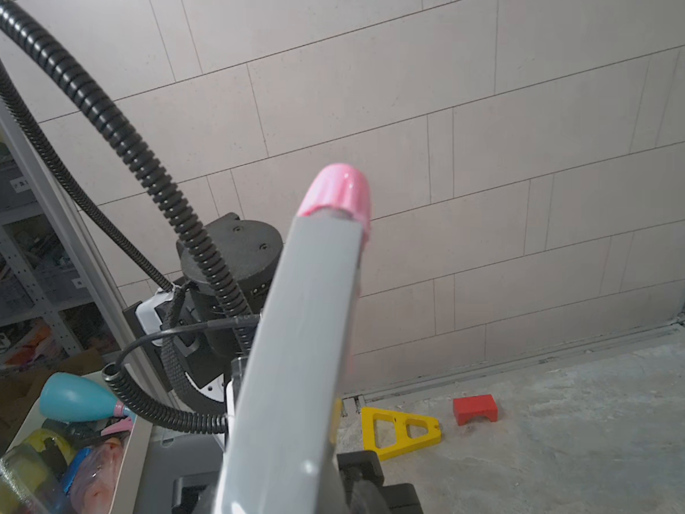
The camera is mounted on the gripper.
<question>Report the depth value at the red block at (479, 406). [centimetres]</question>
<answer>62.2 cm</answer>
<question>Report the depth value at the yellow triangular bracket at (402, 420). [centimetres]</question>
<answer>65.2 cm</answer>
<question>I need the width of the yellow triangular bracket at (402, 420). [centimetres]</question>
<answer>6.8 cm</answer>
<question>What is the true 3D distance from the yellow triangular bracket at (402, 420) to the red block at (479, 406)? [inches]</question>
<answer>4.8 in</answer>
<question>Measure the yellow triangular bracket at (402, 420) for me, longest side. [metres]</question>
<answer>0.118 m</answer>
